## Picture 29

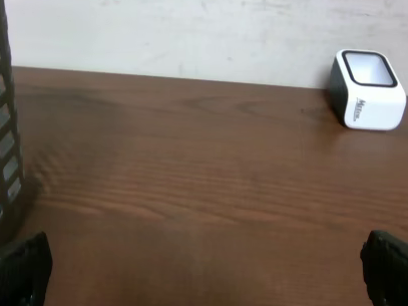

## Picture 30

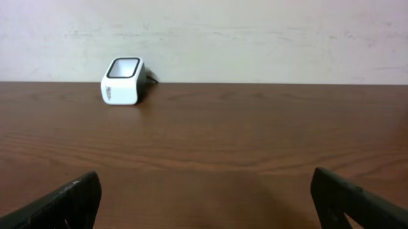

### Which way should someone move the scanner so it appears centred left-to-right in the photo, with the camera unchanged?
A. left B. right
B

